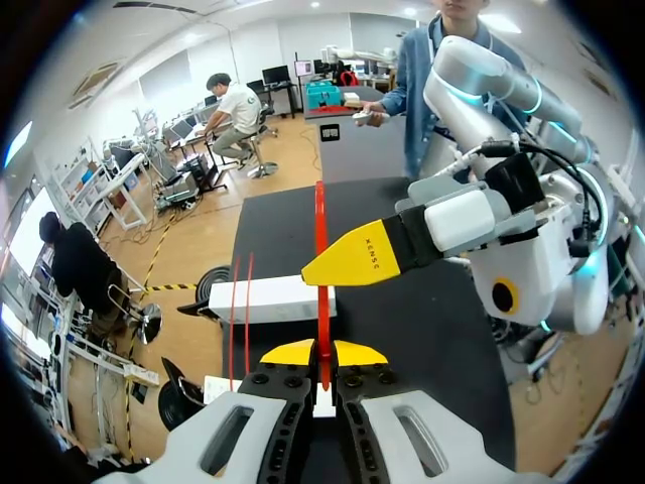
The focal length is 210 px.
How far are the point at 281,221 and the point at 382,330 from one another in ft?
1.547

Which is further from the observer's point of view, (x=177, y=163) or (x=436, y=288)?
(x=177, y=163)

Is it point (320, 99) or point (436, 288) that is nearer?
point (436, 288)

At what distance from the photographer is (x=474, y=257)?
139 millimetres

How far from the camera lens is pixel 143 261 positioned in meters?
1.702

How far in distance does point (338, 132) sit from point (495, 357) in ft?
5.734

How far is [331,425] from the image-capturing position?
0.330m

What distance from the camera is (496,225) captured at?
7.7 cm

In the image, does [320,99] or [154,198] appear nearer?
[320,99]

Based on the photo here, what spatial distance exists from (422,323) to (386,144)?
165.4 centimetres

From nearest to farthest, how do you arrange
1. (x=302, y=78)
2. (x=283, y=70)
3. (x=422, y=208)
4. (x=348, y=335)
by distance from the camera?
(x=422, y=208) → (x=348, y=335) → (x=283, y=70) → (x=302, y=78)

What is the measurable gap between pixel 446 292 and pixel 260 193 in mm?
2107

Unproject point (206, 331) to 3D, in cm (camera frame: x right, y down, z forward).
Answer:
(-86.1, 58.3, 126.2)

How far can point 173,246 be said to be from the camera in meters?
1.791

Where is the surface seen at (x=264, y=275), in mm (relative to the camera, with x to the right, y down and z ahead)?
(-176, 74, 577)

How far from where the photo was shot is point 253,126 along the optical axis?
180.7 cm

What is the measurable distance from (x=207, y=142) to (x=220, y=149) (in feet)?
2.791

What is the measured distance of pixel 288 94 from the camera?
357.5 cm

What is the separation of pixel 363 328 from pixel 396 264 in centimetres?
42.1

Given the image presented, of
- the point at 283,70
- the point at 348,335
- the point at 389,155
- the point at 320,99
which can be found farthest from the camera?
the point at 283,70

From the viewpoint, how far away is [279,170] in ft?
7.977

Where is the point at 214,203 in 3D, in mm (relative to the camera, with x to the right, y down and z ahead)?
(-1294, -527, 2161)

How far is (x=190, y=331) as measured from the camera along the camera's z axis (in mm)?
1253
